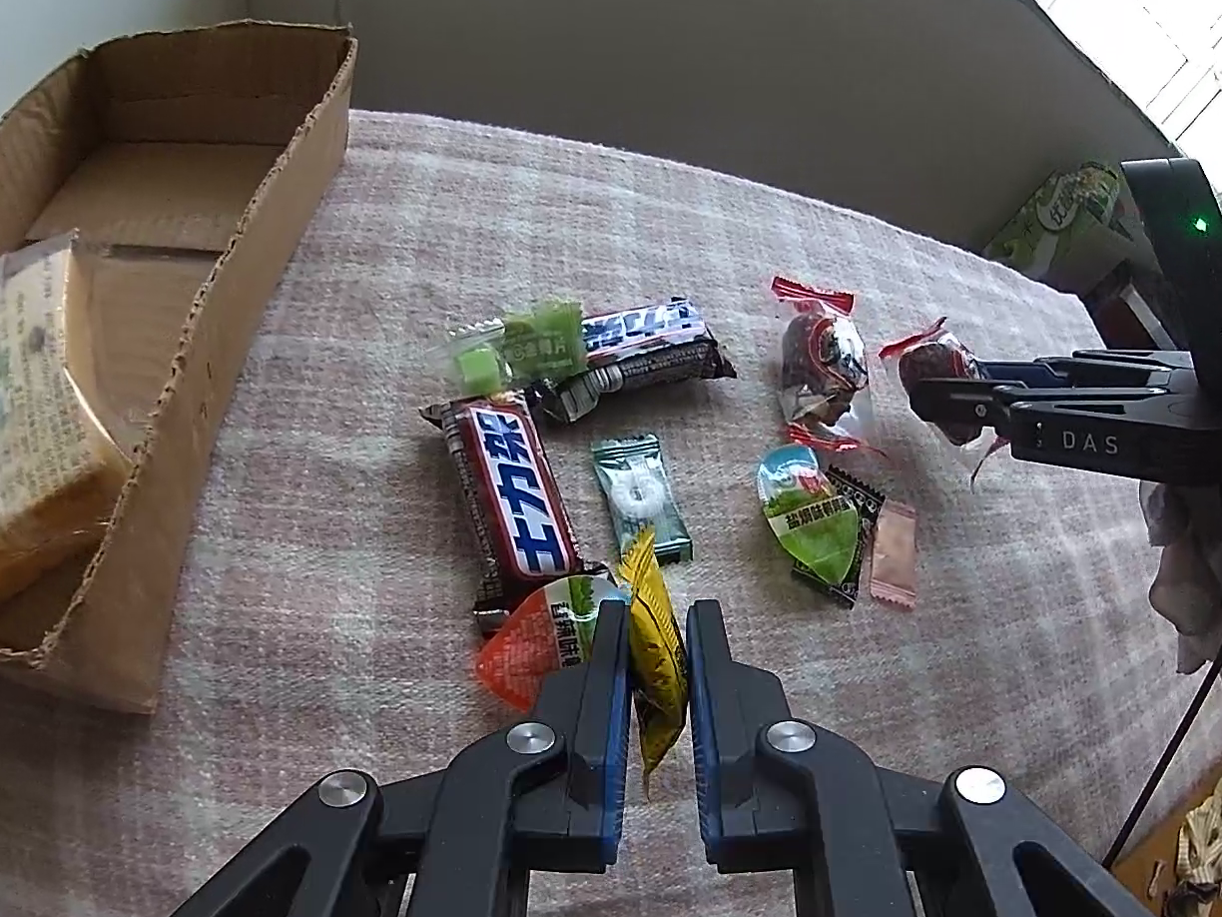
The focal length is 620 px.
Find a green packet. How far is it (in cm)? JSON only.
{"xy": [812, 515], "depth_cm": 20.8}
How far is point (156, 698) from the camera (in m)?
0.118
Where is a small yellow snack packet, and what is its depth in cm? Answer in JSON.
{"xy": [657, 642], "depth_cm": 10.6}
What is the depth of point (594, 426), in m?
0.218
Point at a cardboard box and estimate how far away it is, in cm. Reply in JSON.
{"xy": [185, 151], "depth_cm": 20.3}
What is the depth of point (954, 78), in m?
0.621
